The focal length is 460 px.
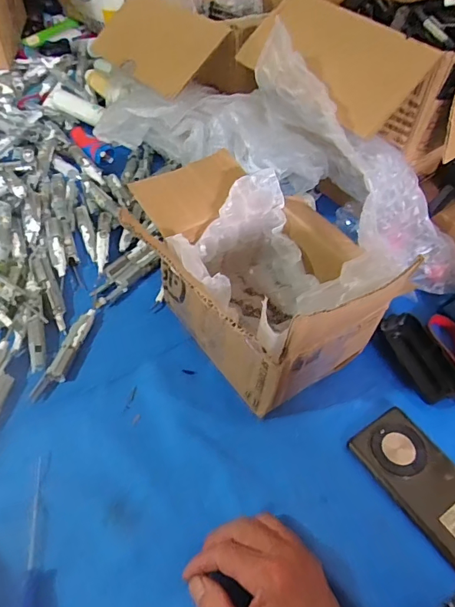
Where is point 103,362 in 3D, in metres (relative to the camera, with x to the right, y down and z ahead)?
(-0.136, 0.064, 0.506)

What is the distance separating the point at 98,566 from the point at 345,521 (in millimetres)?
216

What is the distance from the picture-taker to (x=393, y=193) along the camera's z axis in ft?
1.733

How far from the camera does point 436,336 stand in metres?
0.534

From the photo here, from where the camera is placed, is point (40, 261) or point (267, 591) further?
point (40, 261)

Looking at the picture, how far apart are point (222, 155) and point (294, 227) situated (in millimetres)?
127

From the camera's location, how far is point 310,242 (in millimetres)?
521

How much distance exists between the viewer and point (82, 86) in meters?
0.849

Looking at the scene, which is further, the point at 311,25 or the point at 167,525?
the point at 311,25

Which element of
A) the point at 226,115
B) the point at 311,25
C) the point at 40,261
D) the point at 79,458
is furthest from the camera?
the point at 226,115

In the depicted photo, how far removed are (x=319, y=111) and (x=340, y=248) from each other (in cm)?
14.3

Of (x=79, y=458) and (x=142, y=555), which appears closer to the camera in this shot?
(x=142, y=555)

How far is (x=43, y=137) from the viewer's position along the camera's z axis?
0.723m

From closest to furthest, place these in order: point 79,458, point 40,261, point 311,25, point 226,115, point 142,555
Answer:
point 142,555 → point 79,458 → point 311,25 → point 40,261 → point 226,115

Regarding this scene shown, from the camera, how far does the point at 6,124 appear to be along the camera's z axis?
0.695 metres

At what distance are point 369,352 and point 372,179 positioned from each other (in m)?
0.196

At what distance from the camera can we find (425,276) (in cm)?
57.0

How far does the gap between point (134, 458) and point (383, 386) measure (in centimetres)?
27.2

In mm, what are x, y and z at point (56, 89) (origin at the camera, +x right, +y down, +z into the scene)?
(-306, -382, 824)

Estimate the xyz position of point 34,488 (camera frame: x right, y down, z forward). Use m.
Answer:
(-0.175, 0.168, 0.418)

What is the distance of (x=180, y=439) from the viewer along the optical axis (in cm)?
45.1

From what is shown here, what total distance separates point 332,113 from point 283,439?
1.071ft

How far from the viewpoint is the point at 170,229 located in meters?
0.490
